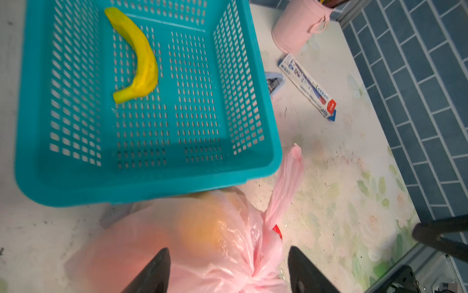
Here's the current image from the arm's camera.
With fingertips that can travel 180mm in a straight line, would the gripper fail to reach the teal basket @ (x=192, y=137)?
Yes.

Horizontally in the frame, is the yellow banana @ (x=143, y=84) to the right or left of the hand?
Left.

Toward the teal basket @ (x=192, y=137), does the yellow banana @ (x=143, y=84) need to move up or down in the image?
Down.

